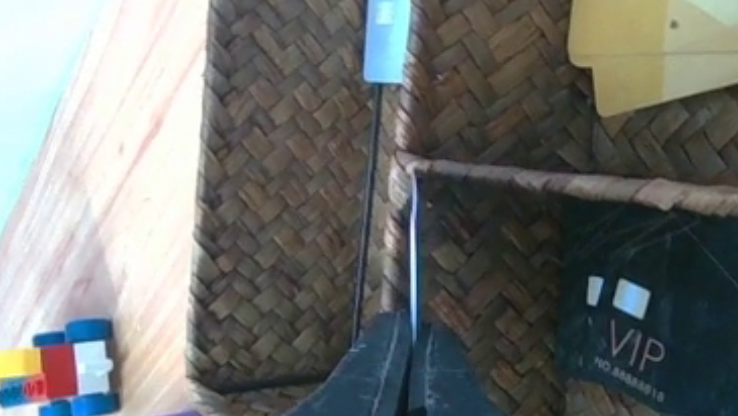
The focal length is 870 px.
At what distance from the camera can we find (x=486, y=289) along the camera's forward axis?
0.247 meters

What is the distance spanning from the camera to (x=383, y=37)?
0.337 meters

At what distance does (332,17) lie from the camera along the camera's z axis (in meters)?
0.335

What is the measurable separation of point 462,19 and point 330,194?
12.7 cm

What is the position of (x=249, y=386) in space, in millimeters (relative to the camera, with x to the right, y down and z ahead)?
(-43, 66, 321)

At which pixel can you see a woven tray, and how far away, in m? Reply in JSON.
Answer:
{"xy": [290, 156], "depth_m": 0.330}

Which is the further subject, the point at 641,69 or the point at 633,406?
the point at 633,406

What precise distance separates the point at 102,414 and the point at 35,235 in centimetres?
17.6

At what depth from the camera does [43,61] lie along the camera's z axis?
615 millimetres

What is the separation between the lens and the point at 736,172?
232mm

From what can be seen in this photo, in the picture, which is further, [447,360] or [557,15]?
[557,15]

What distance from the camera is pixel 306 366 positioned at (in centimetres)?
33.9

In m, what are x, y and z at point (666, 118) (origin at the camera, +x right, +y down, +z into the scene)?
(0.088, -0.027, 0.250)

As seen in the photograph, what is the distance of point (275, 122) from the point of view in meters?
0.325

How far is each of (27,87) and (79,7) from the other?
0.084 meters

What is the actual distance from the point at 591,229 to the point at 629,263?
17 mm

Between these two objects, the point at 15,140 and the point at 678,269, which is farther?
the point at 15,140

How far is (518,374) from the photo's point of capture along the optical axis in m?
0.259
